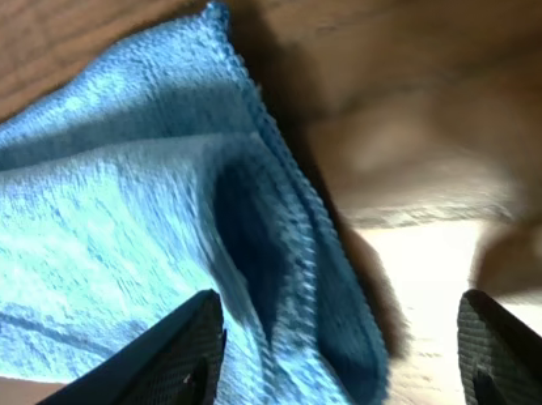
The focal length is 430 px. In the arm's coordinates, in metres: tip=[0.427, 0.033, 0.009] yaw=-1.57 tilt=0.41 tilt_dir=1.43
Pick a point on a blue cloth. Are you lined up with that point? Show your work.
Blue cloth: pixel (127, 201)
Spot straight below the gripper: (367, 272)
Gap right in the image ≈ -0.057 m
Gap up in the image ≈ 0.019 m
Image right, in the arm's axes = (cos(yaw), sin(yaw)) = (cos(-1.57), sin(-1.57)) = (0.001, -1.000)
Image up, in the arm's axes = (-sin(yaw), cos(yaw)) = (1.000, 0.001)
Move = gap right × image right + gap up × image up = -0.057 × (0.001, -1.000) + 0.019 × (1.000, 0.001) = (0.019, 0.057) m
New position = tip + move = (0.427, 0.033) + (0.019, 0.057) = (0.446, 0.090) m
Length of the move = √(0.019² + 0.057²) = 0.060 m
Lined up (within 0.02 m)? 0.060 ≥ 0.02, so no
